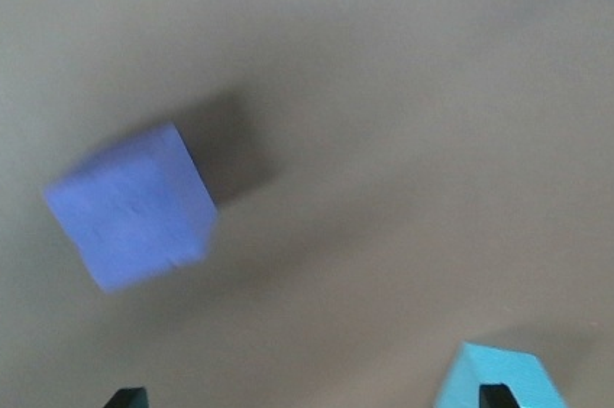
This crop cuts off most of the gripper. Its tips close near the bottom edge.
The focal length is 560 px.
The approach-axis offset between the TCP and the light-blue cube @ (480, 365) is 8.2 inches.
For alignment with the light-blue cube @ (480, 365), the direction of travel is right.
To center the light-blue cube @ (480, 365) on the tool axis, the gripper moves 3.9 inches right and 3.5 inches down.
